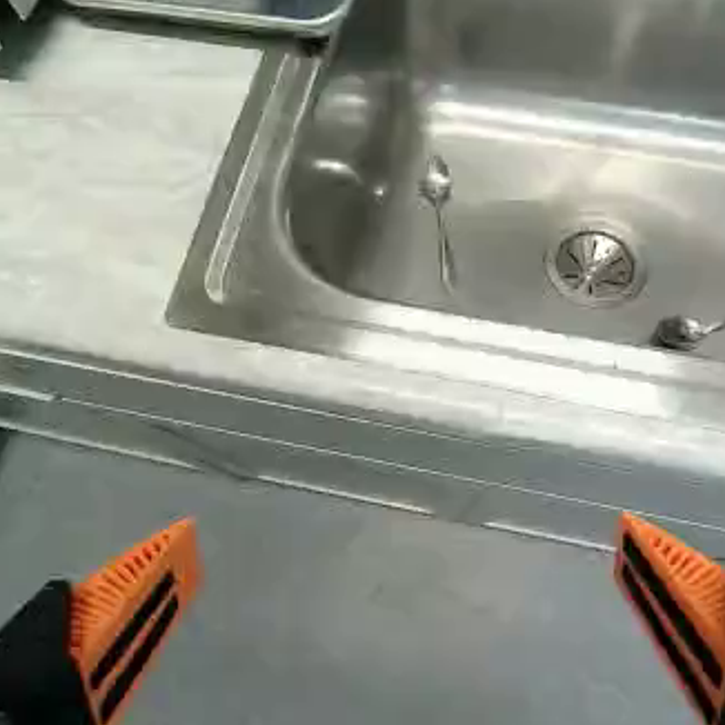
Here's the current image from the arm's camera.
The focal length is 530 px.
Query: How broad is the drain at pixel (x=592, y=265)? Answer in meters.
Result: ~0.101m.
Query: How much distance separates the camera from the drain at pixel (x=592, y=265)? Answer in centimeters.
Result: ~59.1cm.
